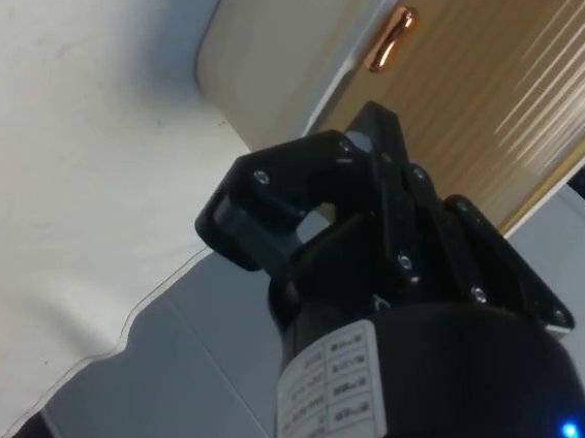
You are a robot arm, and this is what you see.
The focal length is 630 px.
Which object, point [481, 7] or point [125, 279], has more distance to the camera? Answer in JSON.
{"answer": "point [125, 279]"}
I'd like the distance from the camera to the handle @ [389, 39]. Use inches. Answer in JSON.
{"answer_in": 15.0}
Along the camera's depth axis, how much farther is point [143, 423] than point [252, 3] (inches)? Answer in JSON.
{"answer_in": 40.1}
Which is nearer to the camera, would you say: point [469, 30] or point [5, 360]? Answer in JSON.
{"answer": "point [469, 30]"}
How far does point [129, 123] lie from the point of view of this shot (inches)? Answer in JSON.
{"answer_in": 20.6}
